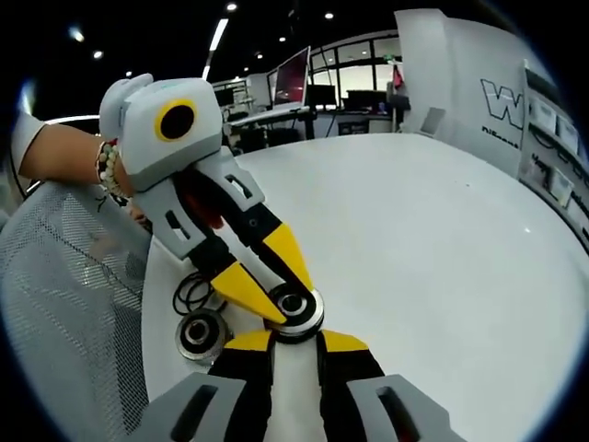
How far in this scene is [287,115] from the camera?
0.556m

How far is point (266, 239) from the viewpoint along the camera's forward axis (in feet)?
0.402

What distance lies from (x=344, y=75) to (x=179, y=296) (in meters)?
4.126

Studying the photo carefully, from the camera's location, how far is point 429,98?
4.435 feet

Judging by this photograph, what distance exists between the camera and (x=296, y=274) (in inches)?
4.79

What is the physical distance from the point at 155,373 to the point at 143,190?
0.449 ft

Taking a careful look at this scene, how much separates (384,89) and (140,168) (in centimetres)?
346.4

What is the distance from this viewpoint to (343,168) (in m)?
0.363

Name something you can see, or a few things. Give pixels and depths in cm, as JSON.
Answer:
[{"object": "metal wheel", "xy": [296, 311], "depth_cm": 11.8}]

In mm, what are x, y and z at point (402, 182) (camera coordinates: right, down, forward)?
(190, -94, 304)

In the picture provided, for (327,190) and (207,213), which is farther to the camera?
(327,190)

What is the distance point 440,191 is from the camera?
0.279 metres

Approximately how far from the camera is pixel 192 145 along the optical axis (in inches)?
4.06

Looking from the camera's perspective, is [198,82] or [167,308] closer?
[198,82]

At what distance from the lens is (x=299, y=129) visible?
192.4 cm

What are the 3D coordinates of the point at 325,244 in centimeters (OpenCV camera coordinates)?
(2.9, 1.0, 19.5)

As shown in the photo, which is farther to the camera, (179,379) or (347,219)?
(347,219)

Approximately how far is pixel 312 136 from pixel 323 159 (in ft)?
1.225
